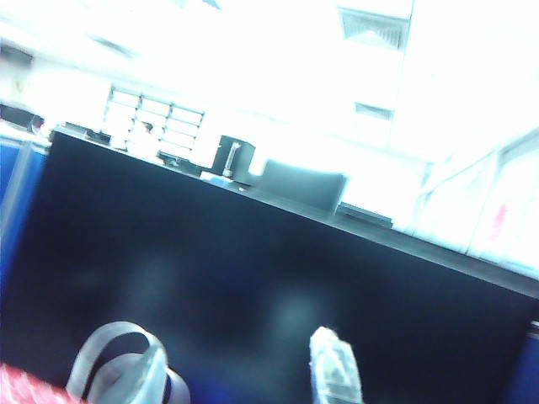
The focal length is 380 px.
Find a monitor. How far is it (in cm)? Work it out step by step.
Location: (269, 285)
Endpoints: (17, 247), (504, 390)
Apparent size = sqrt((504 - 17)^2 + (390 - 247)^2) = 508 px
Real size: about 59.6 cm
Depth = focal length * real size / apparent size = 380 * 59.6 / 508 = 44.6 cm
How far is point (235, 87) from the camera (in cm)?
607.2
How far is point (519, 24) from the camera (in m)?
2.912
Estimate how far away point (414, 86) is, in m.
4.478
